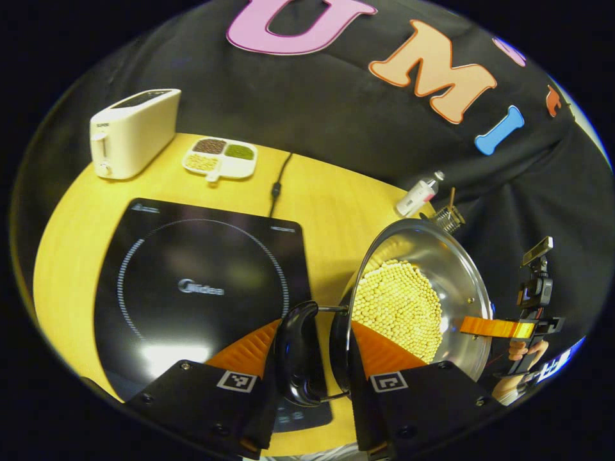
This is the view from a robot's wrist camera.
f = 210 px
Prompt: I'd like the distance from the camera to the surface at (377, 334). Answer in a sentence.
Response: The camera's distance to the surface at (377, 334) comes out to 114 millimetres.

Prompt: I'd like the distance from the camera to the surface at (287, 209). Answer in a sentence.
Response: The camera's distance to the surface at (287, 209) comes out to 396 millimetres.

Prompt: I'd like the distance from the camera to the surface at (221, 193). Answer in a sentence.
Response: The camera's distance to the surface at (221, 193) comes out to 350 millimetres.

